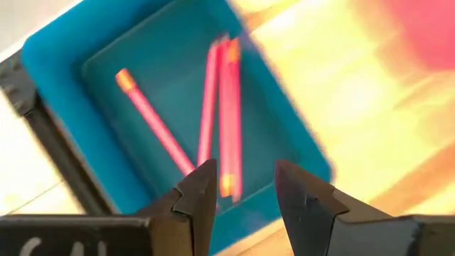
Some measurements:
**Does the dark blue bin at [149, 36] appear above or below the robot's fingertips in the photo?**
above

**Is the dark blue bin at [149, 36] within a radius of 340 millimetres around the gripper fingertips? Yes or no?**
yes

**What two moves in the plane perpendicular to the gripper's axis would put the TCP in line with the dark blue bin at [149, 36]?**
102 millimetres to the left, then 67 millimetres up

